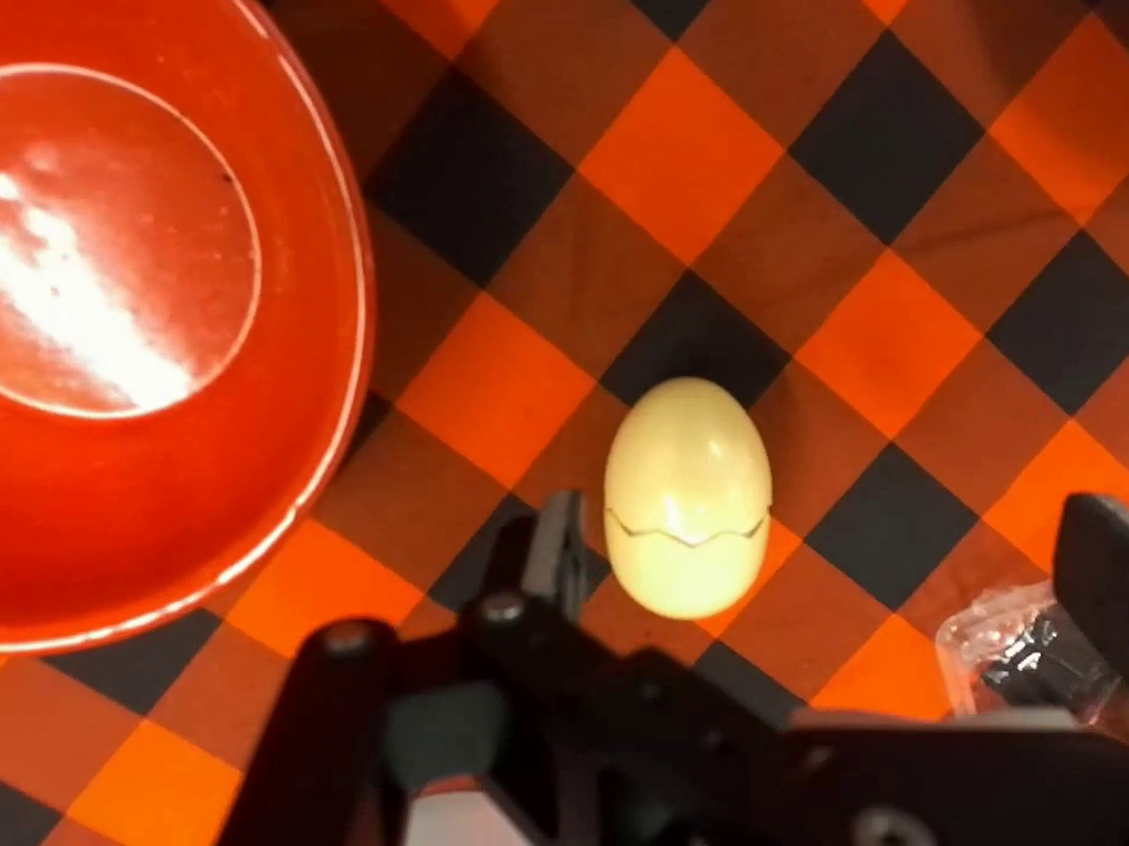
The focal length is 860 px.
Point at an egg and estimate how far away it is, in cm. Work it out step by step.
Position in the image: (687, 501)
Opposite edges: (687, 378), (687, 618)
Size in the image = 618 - 378 = 240 px
Physical size: about 6.0 cm
Distance = focal length * physical size / size in the image = 860 * 6.0 / 240 = 21.5 cm
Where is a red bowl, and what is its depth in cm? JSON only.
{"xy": [311, 294], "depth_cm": 20.1}
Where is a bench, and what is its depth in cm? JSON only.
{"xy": [683, 154], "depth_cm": 22.5}
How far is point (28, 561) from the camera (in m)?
0.206
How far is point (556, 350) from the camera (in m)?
0.235
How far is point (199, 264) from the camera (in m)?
0.218
